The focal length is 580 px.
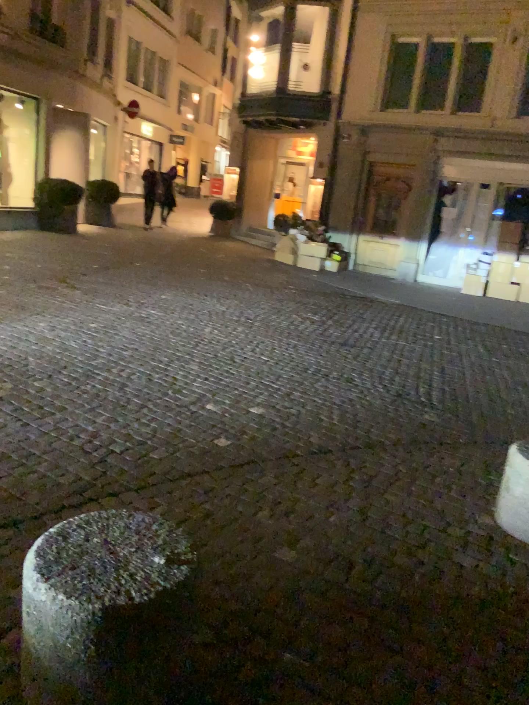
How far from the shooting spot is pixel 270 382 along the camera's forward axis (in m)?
4.66

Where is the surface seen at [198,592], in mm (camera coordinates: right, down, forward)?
(-190, 722, 1704)

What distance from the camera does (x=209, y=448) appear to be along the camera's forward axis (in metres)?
3.36

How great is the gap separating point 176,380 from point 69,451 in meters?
1.40

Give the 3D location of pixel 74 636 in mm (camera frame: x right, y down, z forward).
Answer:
(-477, 736, 1474)

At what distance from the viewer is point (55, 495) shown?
8.75 feet

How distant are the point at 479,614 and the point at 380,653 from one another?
50cm

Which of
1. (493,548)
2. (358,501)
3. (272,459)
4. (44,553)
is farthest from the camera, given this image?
(272,459)

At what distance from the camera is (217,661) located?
1.79 meters

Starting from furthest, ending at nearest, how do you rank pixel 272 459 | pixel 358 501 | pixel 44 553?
pixel 272 459 > pixel 358 501 > pixel 44 553

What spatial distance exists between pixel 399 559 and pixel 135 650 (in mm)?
1351

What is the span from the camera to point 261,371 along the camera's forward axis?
489 centimetres

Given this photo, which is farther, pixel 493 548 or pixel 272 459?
pixel 272 459

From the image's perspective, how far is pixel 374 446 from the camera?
12.2ft

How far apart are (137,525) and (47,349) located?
311 cm

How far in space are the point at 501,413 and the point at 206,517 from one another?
303 cm

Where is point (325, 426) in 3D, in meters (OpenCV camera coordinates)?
(0.42, 0.55, 3.93)

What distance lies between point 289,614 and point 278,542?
1.46 ft

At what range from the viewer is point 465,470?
11.5ft

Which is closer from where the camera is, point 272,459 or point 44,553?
point 44,553

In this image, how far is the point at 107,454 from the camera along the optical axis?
10.2 feet

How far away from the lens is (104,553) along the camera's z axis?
164 cm
